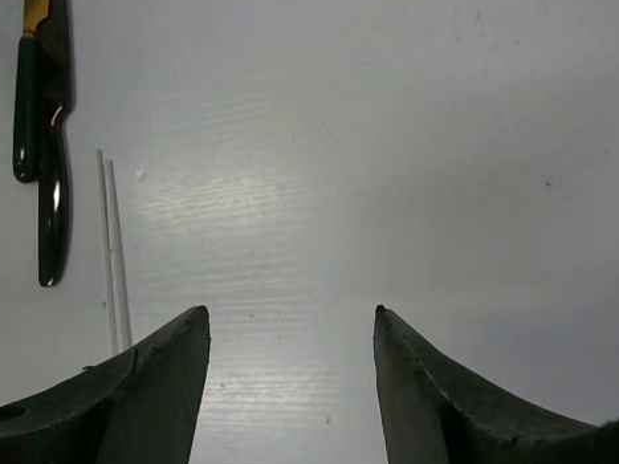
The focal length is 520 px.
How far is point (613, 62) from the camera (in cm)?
24.3
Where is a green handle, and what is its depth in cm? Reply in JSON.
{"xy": [27, 97], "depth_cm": 29.0}
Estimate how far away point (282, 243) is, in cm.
27.5
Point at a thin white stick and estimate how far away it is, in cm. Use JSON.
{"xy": [101, 159], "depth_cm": 29.3}
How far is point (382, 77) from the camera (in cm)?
26.3
